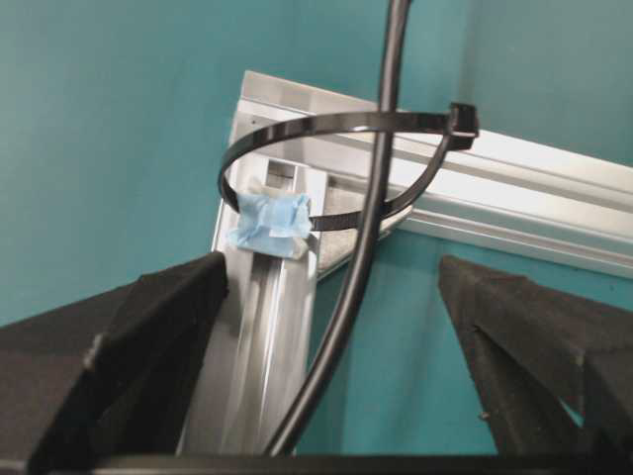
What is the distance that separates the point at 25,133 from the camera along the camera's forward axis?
19.8cm

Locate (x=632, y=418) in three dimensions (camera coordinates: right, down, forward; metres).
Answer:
(0.035, 0.019, 0.071)

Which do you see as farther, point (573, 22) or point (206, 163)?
point (573, 22)

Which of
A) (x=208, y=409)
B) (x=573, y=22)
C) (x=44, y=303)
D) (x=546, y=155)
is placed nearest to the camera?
(x=208, y=409)

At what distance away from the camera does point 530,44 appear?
0.267m

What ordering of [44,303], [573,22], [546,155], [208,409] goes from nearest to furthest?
1. [208,409]
2. [44,303]
3. [546,155]
4. [573,22]

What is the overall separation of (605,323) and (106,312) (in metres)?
0.074

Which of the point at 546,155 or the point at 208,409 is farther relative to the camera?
the point at 546,155

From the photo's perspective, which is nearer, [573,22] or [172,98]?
[172,98]

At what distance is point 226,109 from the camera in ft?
0.718

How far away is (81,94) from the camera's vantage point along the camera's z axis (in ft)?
0.679

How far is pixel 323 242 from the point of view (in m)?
0.184

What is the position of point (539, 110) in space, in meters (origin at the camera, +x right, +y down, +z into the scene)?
(0.090, -0.054, 0.256)

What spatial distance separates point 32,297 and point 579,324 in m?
0.147

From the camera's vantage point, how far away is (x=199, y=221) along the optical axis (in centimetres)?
20.3

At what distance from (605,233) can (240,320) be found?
0.397ft

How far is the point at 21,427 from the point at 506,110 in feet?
0.737

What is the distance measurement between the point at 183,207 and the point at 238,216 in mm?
38

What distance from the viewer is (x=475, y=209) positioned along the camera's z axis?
0.651 ft

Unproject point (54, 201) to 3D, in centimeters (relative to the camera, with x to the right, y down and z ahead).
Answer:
(-7.7, -1.3, 19.3)

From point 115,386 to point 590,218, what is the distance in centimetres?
16.8

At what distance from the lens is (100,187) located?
0.650ft

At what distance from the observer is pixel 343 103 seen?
19.4 cm
